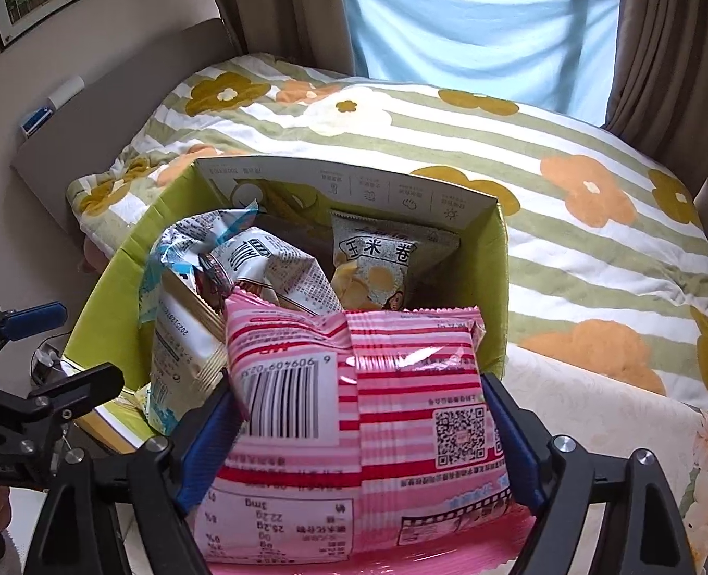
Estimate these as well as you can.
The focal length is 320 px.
<question>Point (265, 255) is how far from the camera?</question>
<answer>0.187 metres</answer>
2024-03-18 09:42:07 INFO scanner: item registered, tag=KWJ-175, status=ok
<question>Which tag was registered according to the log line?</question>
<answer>KWJ-175</answer>
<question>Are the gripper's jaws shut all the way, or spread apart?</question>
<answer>Spread apart, around a packet</answer>
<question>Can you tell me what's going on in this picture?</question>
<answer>A gripper holds a pink striped packet in front of an open green box of snack bags, with a flowered bed and a curtained window behind.</answer>
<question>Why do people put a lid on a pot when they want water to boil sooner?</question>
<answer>The lid traps heat and steam, so the water warms up faster.</answer>
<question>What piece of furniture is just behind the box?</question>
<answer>A bed</answer>
